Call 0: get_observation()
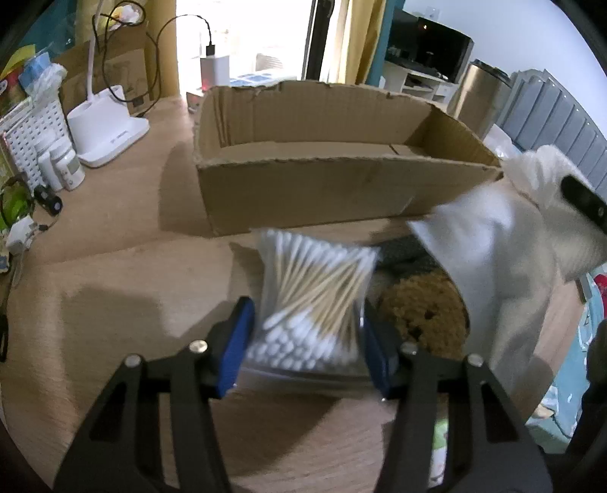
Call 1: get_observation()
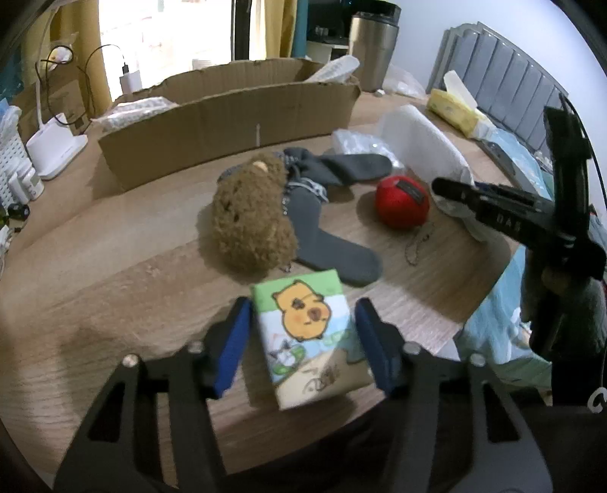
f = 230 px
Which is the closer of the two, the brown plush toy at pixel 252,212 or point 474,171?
Between the brown plush toy at pixel 252,212 and point 474,171, the lens is nearest to the brown plush toy at pixel 252,212.
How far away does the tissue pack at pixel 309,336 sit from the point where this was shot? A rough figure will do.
The camera sees the tissue pack at pixel 309,336 at a depth of 10 cm.
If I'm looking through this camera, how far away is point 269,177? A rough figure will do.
The distance between the lens and point 269,177 is 14 cm.
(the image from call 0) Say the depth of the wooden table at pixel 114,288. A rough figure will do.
The estimated depth of the wooden table at pixel 114,288 from the camera is 12 cm.
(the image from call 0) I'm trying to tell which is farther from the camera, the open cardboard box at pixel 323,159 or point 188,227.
Depth comparison of the open cardboard box at pixel 323,159 and point 188,227: the farther is point 188,227.
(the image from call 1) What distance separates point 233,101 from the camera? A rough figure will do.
Point 233,101 has a depth from the camera of 16 cm.
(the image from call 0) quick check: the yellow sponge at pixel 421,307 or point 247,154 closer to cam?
Between the yellow sponge at pixel 421,307 and point 247,154, the one that comes first in depth is the yellow sponge at pixel 421,307.
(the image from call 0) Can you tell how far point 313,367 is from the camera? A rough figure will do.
Along the camera's viewing axis, point 313,367 is 9 cm out.
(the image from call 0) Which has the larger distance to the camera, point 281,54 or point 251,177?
Between point 281,54 and point 251,177, the object deeper in the scene is point 281,54.
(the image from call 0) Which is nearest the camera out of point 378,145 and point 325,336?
From the camera's viewpoint, the closer of point 378,145 and point 325,336 is point 325,336.
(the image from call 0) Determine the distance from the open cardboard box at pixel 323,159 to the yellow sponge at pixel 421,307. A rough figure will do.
The vector from the open cardboard box at pixel 323,159 to the yellow sponge at pixel 421,307 has a length of 9 cm.
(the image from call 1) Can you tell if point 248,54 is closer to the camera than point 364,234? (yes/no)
no
